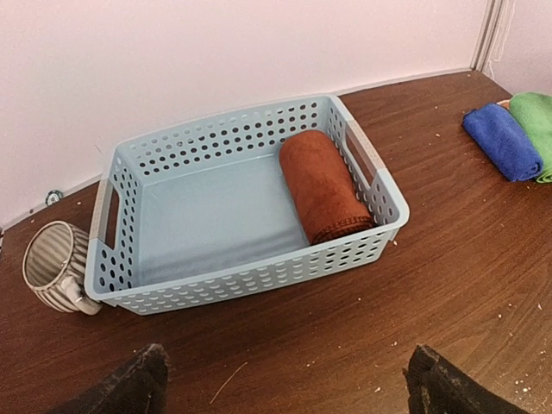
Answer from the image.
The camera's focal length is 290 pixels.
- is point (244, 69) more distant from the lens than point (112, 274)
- yes
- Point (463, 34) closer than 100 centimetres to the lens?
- yes
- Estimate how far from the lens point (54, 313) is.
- 28.1 centimetres
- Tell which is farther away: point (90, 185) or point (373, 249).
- point (90, 185)
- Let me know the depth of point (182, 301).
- 25.9 centimetres
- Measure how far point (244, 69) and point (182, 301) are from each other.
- 35.0 centimetres
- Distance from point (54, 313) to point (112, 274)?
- 14.3 centimetres
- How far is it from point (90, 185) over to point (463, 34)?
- 83.8 centimetres
